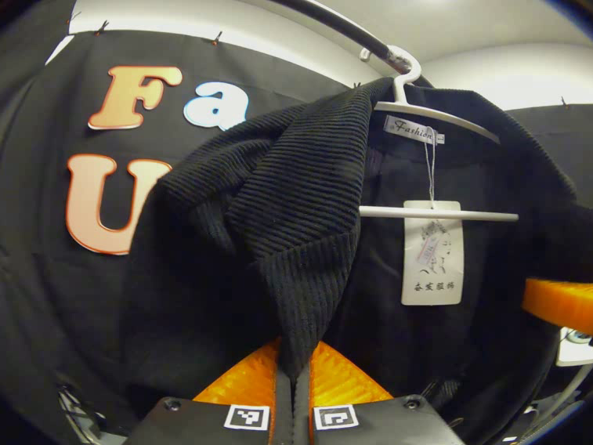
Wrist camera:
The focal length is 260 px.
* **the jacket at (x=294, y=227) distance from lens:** 0.107 m
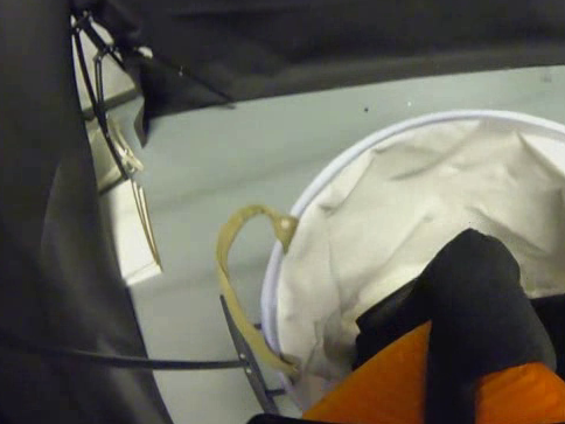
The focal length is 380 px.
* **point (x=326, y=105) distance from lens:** 0.892 m
